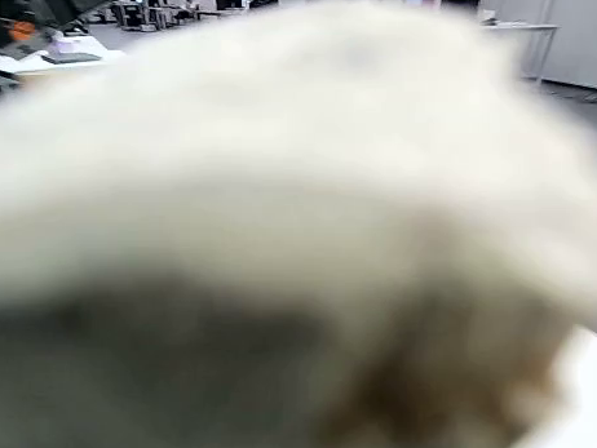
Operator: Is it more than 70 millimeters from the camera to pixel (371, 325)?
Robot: No.
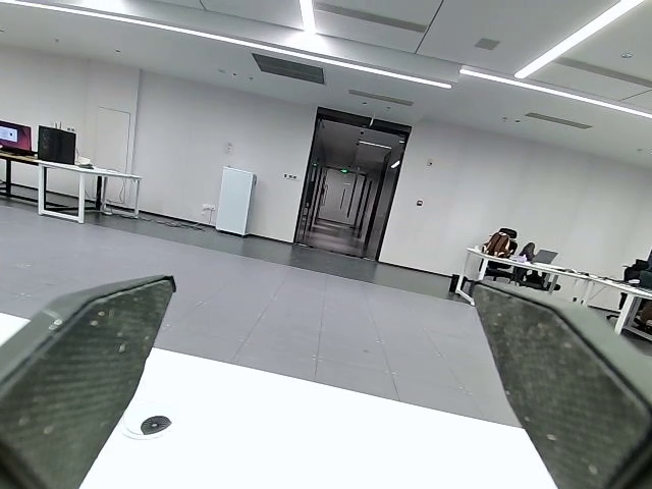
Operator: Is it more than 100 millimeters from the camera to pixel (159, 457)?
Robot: Yes.
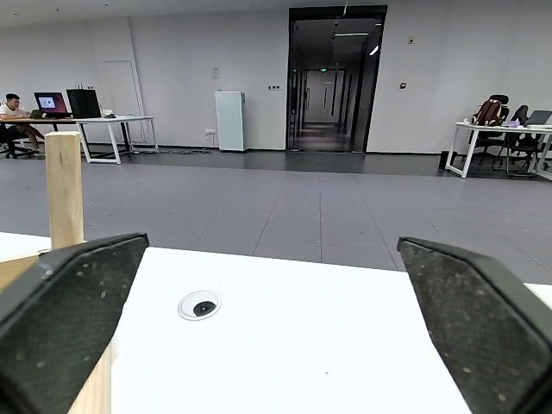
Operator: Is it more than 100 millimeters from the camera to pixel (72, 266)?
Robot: No.
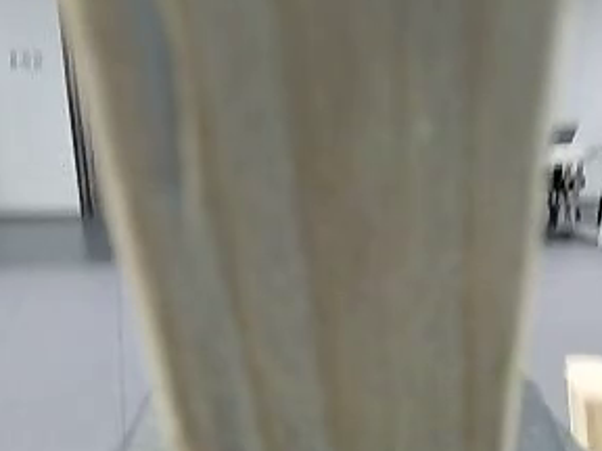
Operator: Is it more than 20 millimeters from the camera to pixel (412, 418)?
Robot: Yes.
